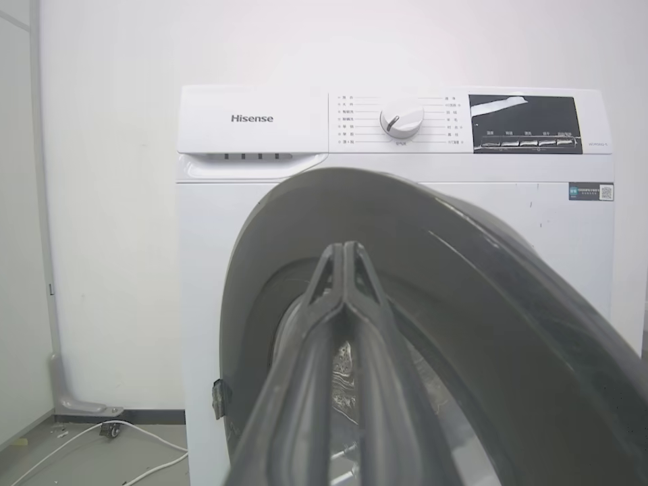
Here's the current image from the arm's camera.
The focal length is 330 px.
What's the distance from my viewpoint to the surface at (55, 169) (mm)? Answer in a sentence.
In this image, the depth of the surface at (55, 169) is roughly 1036 mm.
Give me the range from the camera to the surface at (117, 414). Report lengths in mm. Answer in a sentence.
In camera coordinates, the surface at (117, 414) has a depth of 1102 mm.
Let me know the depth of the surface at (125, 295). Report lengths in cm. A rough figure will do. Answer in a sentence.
The surface at (125, 295) appears at a camera distance of 108 cm.
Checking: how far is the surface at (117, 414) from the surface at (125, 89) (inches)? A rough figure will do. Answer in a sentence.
Taking depth into account, the surface at (117, 414) and the surface at (125, 89) are 40 in apart.
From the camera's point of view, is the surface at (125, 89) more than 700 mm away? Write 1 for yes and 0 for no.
1
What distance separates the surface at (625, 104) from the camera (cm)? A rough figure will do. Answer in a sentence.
The distance between the lens and the surface at (625, 104) is 94 cm.
